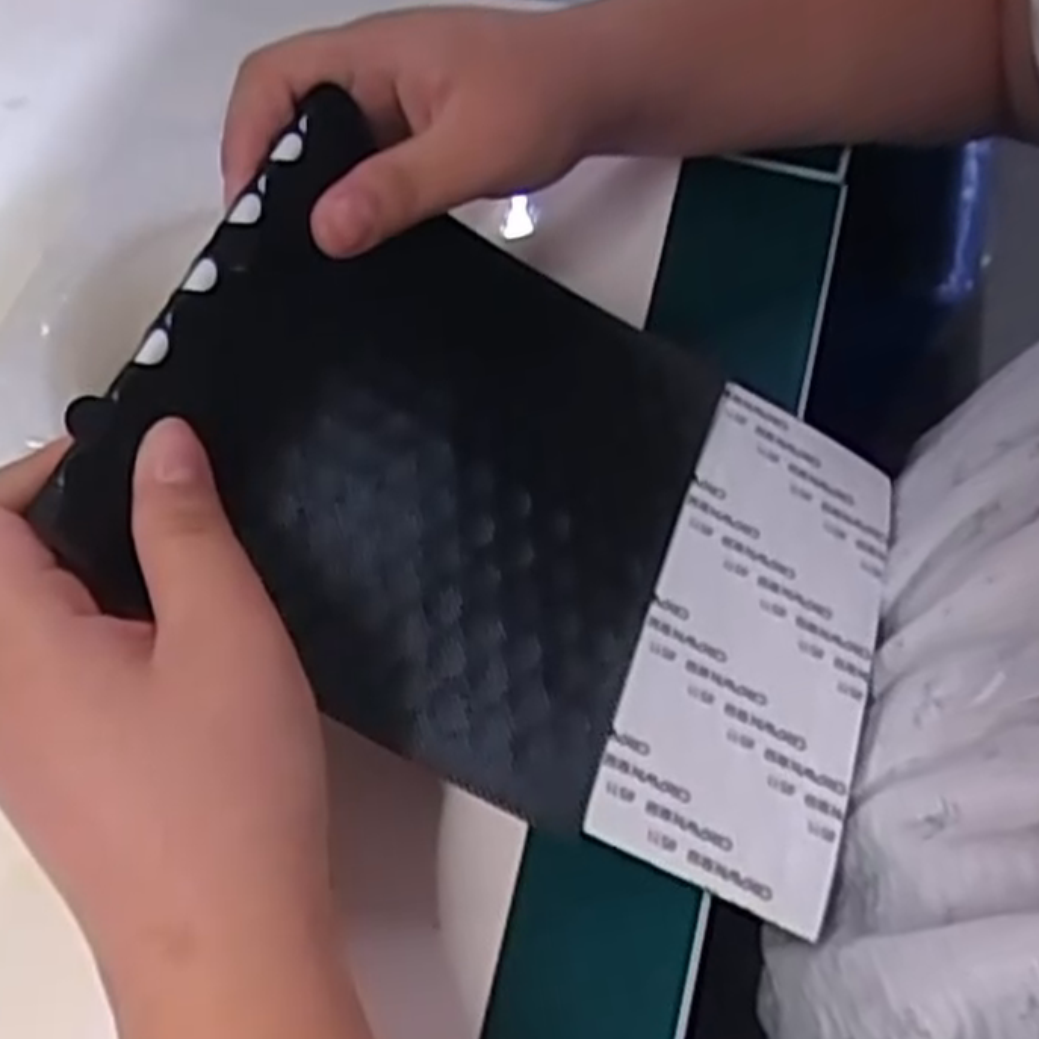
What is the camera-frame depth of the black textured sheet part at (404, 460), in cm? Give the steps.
Opposite edges: (75, 399), (821, 931)
Physical size across the view ≈ 23.0 cm
Size in pixels = √((821 − 75)² + (931 − 399)²) = 916 px
Focal length ≈ 1120 px
Distance = focal length × physical size ÷ size in pixels = 1120 × 23.0 ÷ 916 = 28.1 cm
